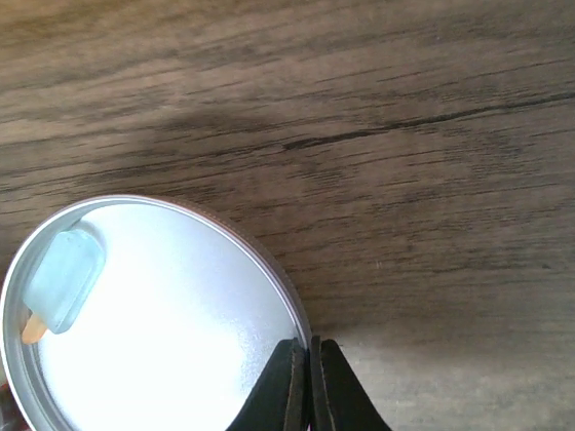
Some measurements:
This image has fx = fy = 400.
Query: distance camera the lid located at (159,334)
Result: about 11.1 cm
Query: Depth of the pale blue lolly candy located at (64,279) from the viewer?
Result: about 11.2 cm
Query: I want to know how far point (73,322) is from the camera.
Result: about 11.6 cm
